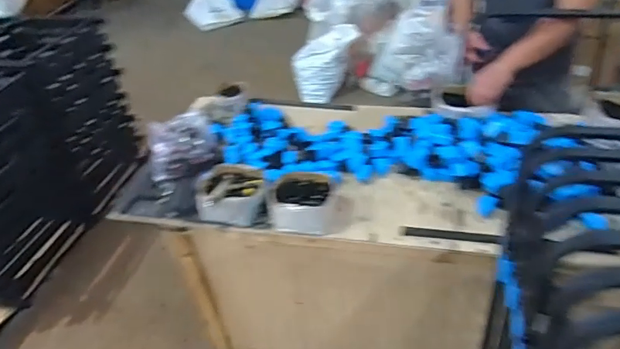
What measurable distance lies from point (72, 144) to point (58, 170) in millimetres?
135

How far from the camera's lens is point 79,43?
6.823ft

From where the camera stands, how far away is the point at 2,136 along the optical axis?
5.406ft

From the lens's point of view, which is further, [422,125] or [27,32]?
[27,32]

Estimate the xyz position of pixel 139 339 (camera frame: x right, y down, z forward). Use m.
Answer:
(-0.600, 0.582, 1.617)

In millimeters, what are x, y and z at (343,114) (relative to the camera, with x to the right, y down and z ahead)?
(112, -203, 1551)

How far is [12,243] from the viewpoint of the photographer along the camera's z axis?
5.767ft

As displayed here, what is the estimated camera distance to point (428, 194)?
1.174m

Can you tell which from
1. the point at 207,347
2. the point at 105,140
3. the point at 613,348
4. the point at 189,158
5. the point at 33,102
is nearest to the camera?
the point at 613,348

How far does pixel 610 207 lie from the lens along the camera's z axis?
1.009 meters

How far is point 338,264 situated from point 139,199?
576 millimetres

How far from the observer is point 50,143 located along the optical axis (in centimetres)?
190.5

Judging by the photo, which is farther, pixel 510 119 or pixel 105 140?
pixel 105 140

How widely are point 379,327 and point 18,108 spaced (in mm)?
1500

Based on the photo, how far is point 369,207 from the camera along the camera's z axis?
1141 millimetres

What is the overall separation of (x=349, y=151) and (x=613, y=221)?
0.639 meters

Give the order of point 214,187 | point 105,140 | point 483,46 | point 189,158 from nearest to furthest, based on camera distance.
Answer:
point 214,187 → point 189,158 → point 483,46 → point 105,140

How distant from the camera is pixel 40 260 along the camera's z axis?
186.5cm

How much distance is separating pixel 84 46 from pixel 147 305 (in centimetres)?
122.6

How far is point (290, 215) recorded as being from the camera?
1.077 m

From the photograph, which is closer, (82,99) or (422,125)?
(422,125)

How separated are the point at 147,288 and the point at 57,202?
638 mm

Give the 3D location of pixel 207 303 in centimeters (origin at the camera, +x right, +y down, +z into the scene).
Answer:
(-31.1, 39.3, 139.5)
